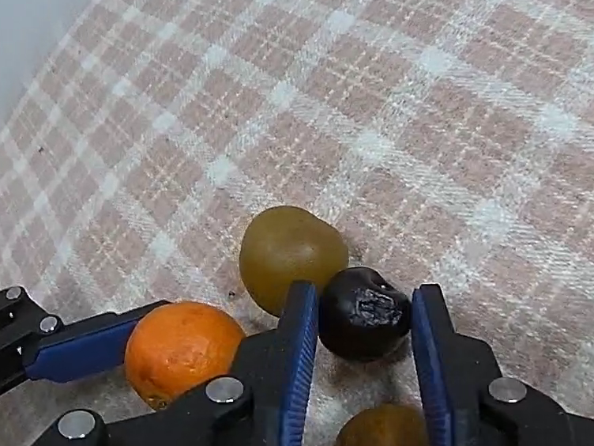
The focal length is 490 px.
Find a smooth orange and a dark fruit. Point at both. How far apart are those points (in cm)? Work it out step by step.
Smooth orange: pixel (181, 347), depth: about 11.9 cm
Dark fruit: pixel (365, 315), depth: about 12.3 cm
Difference across the image: about 5.0 cm
Depth difference = 12.3 - 11.9 = 0.4 cm
Distance = sqrt(difference across the image^2 + depth difference^2) = sqrt(5.0^2 + 0.4^2) = 5.0 cm
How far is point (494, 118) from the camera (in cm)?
15.2
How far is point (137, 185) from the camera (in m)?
0.198
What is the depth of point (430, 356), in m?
0.091
